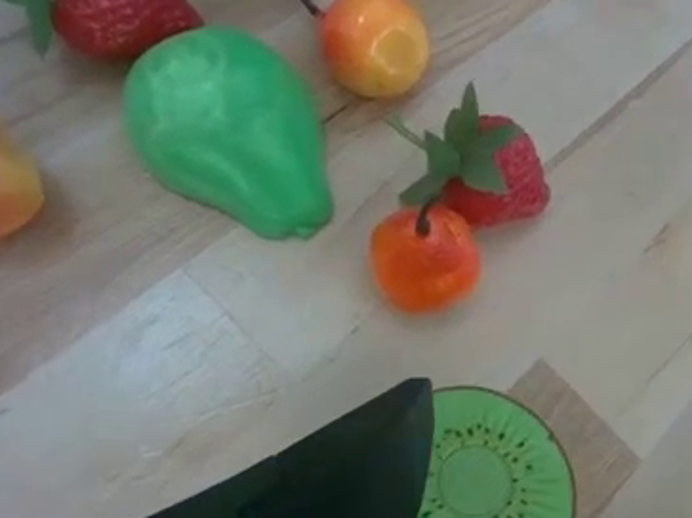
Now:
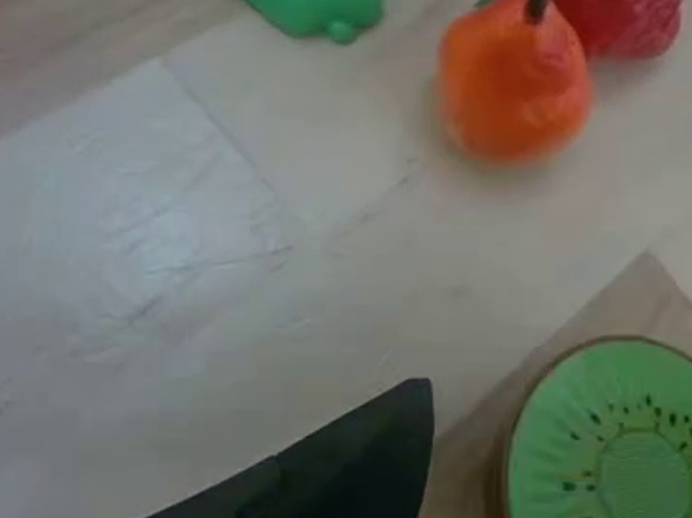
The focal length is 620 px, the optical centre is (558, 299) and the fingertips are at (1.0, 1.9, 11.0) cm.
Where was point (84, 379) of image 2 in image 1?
[138, 497]
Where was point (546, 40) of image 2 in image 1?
[434, 244]
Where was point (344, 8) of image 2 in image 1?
[306, 218]
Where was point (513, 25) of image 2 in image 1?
[412, 237]
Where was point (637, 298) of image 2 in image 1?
[534, 395]
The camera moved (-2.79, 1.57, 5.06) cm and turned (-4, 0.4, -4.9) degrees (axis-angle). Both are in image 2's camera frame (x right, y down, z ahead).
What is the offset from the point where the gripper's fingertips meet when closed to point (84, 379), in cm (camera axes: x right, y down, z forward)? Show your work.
In image 1: (138, 497)
Lens distortion: small
Corrected for the turn = (138, 497) rotated by (4, -0.4, 4.9) degrees = (126, 415)
Disparity in x = 126 - 84 = 42 px
Pixels from centre = 126 - 558 = -432 px
Depth = (focal length * move right - pixels from centre * move ahead) / disparity = (620 * (-2.79) - (-432) * 5.06) / 42 = (-1729.8 - (-2185.92)) / 42 = 456.12 / 42 = 10.9 cm
Right of the camera = (x - centre x) * depth / focal length = (84 - 558) * 10.9 / 620 = -8.3 cm
Down from the camera = (y - centre y) * depth / focal length = (379 - 299) * 10.9 / 620 = 1.4 cm
From the fingertips = (right, down, depth) - fingertips = (-8.3, 1.4, 10.9) - (1.0, 1.9, 11.0) = (-9.3, -0.5, -0.1) cm
Between the fingers? no
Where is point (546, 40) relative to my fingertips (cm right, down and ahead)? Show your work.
In image 1: (434, 244)
Lens distortion: small
Corrected for the turn = (434, 244) rotated by (4, -0.4, 4.9) degrees = (435, 189)
Disparity in y = 189 - 40 = 149 px
Pixels from centre = 189 - 299 = -110 px
Depth = (focal length * move down - pixels from centre * move ahead) / disparity = (620 * 1.57 - (-110) * 5.06) / 149 = (973.4 - (-556.6)) / 149 = 1530 / 149 = 10.3 cm
Right of the camera = (x - centre x) * depth / focal length = (546 - 558) * 10.3 / 620 = -0.2 cm
Down from the camera = (y - centre y) * depth / focal length = (40 - 299) * 10.3 / 620 = -4.3 cm
From the fingertips = (right, down, depth) - fingertips = (-0.2, -4.3, 10.3) - (1.0, 1.9, 11.0) = (-1.2, -6.2, -0.7) cm
Between the fingers? no
